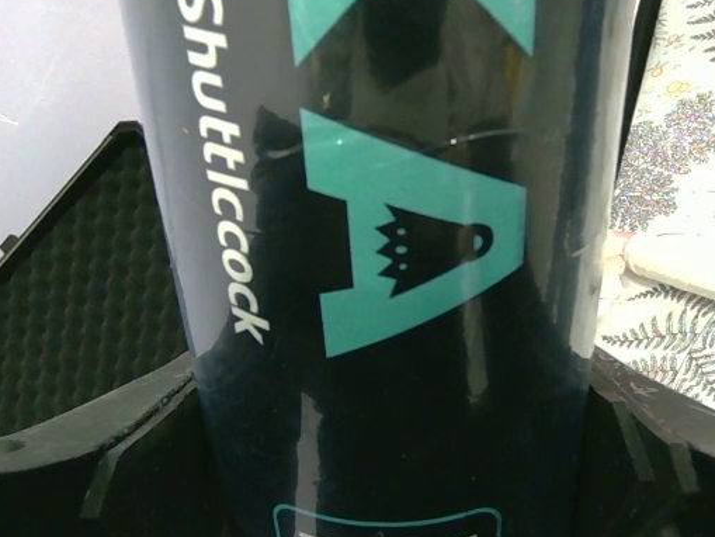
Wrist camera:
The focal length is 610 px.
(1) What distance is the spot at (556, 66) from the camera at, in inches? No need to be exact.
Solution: 2 in, roughly.
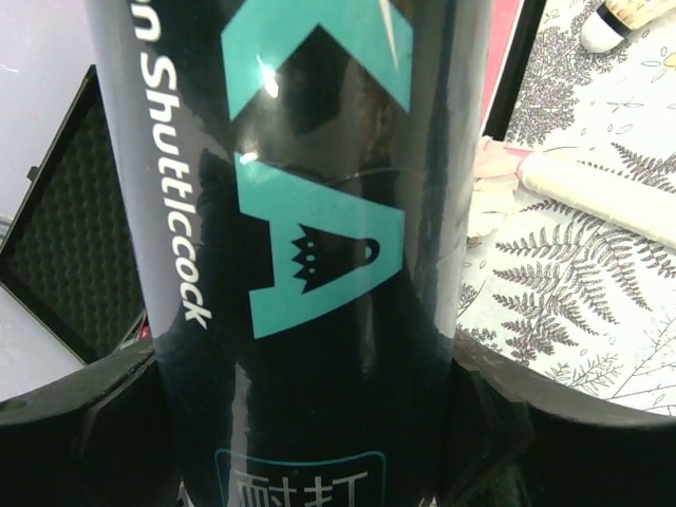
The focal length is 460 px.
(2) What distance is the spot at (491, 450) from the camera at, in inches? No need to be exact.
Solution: 3 in, roughly.
